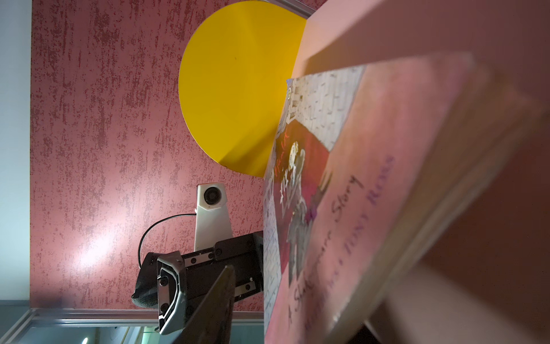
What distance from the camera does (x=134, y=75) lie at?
1.678 feet

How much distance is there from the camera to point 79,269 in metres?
0.610

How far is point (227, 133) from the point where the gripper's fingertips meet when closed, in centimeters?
20.2

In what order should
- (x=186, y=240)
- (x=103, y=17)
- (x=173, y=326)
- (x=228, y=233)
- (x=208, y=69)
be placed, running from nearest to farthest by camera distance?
(x=173, y=326), (x=208, y=69), (x=228, y=233), (x=103, y=17), (x=186, y=240)

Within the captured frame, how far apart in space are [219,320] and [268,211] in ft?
0.381

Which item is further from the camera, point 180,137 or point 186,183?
point 186,183

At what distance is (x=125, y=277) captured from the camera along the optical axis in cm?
65.2

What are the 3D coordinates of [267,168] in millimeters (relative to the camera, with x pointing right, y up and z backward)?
(-6, -1, -266)

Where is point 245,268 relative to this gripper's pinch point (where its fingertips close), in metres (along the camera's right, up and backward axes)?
(-0.032, -0.071, -0.155)

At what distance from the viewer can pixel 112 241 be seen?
0.610 metres

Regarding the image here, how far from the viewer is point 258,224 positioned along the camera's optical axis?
0.711 m

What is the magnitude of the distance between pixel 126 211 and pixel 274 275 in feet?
2.141

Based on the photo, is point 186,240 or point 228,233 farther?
point 186,240

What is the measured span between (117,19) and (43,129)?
324 millimetres

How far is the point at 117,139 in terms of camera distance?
0.540 metres

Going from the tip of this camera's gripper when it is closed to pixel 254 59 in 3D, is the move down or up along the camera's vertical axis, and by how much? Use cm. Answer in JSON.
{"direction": "up", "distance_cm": 17.8}

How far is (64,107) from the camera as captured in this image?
0.495 metres

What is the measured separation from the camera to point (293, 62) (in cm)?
25.5

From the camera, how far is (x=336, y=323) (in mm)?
64

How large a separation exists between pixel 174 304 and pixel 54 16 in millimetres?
670

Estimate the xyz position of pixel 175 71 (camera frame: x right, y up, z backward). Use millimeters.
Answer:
(-265, 245, -530)

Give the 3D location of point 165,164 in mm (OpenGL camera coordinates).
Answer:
(-322, 7, -585)

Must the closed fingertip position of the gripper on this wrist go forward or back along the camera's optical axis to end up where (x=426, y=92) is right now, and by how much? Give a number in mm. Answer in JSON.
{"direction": "back", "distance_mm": 49}

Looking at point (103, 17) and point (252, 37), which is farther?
point (103, 17)

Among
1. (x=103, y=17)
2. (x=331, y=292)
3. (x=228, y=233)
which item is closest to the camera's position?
(x=331, y=292)

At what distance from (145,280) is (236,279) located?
0.420 feet

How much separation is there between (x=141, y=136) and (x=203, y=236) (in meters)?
0.443
